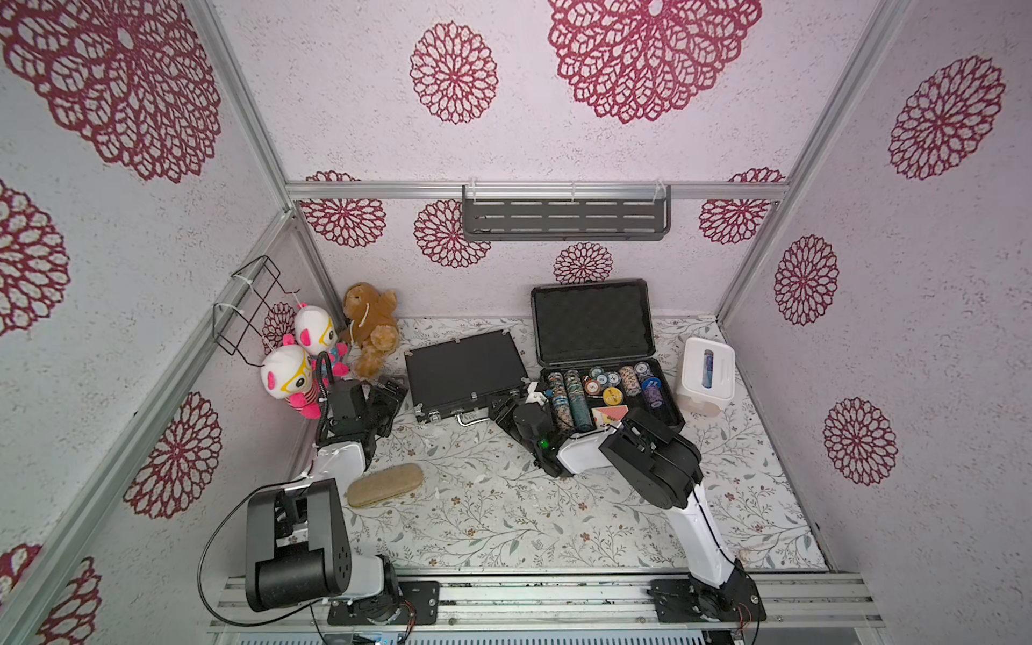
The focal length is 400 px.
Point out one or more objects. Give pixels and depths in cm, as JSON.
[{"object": "white tissue box", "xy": [708, 370], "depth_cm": 104.8}, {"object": "brown teddy bear", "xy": [371, 322], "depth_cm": 111.2}]
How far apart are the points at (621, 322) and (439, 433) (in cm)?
56.0
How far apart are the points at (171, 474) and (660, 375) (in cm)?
103.8
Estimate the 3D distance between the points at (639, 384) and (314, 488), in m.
0.800
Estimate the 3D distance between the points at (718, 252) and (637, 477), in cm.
81.3
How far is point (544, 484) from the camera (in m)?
0.912
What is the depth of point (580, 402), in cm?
99.7
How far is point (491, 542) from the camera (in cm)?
83.2
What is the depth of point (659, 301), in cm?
124.3
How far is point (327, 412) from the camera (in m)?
0.697
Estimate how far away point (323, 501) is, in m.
0.458
